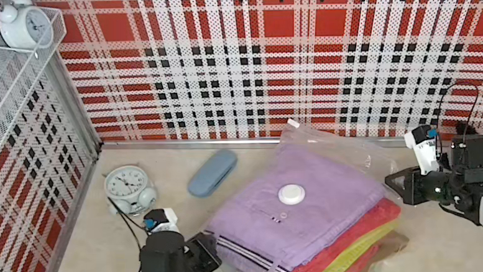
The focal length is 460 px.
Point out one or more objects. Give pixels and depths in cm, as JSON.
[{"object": "white alarm clock", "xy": [27, 26], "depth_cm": 81.7}]
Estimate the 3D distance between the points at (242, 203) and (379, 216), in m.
0.273
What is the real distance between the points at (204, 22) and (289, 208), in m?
0.460
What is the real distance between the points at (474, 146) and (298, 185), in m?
0.344
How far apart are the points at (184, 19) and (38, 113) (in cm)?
39.3
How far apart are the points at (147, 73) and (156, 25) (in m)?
0.142
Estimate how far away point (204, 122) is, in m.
1.250
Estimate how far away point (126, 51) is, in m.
1.062
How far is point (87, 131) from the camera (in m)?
1.200
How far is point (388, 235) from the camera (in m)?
0.947
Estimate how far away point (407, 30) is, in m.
1.038
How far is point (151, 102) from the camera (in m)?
1.188
